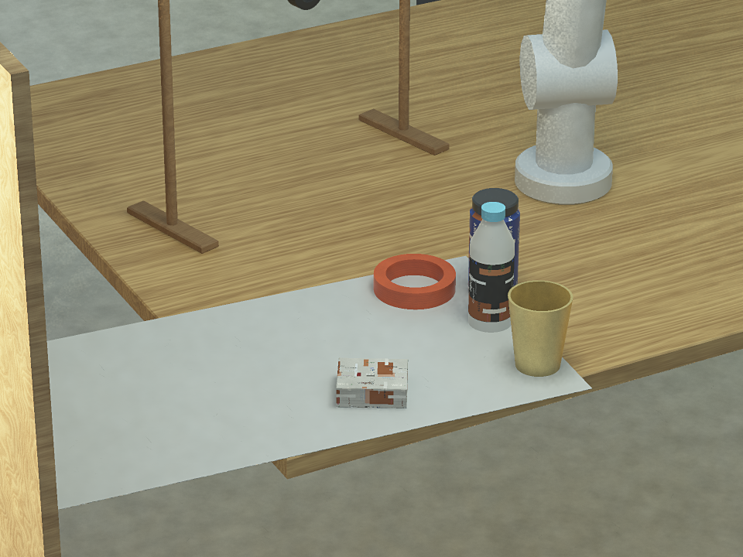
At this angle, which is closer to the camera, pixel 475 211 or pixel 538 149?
pixel 475 211

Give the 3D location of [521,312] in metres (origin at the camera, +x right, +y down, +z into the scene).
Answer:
(0.182, 0.042, 3.191)

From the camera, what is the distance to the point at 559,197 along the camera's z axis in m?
3.631

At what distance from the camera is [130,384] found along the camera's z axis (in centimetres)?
321.8

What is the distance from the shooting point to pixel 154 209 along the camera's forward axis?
360.0 cm

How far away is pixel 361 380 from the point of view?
3.176 meters

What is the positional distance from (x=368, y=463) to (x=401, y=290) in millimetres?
1239

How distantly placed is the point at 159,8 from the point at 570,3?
0.547 m

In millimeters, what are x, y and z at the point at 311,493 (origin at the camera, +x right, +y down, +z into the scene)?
(-103, 368, 4495)

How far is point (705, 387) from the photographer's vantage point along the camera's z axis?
4.801m

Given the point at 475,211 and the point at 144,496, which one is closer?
the point at 475,211

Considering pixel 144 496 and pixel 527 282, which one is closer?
pixel 527 282

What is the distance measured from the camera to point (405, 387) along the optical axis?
3162 mm

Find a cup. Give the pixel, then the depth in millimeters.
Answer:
[539, 326], 3191 millimeters

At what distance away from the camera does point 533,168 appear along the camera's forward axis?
3662mm

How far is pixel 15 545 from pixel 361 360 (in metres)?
0.483

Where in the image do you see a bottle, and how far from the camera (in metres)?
[491, 271], 3.288 metres

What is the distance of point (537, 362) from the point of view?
322.4cm

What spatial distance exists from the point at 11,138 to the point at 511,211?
840mm
